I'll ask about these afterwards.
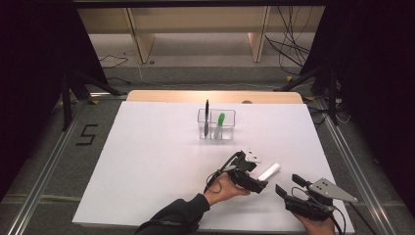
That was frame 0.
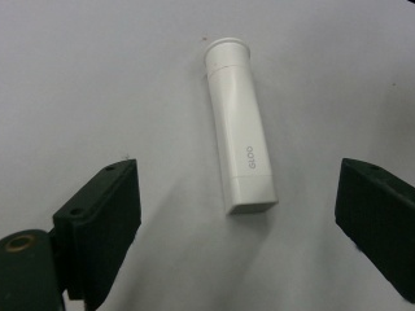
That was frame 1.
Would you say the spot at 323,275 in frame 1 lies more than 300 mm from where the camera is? no
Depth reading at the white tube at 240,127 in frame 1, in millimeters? roughly 129 mm
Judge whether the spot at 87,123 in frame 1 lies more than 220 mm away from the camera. no
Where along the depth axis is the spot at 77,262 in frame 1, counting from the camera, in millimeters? roughly 63 mm
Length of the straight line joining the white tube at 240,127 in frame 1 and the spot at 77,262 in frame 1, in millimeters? roughly 87 mm
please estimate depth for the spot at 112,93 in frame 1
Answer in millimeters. roughly 156 mm
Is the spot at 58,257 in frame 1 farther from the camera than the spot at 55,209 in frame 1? no
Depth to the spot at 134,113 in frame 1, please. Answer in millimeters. roughly 153 mm
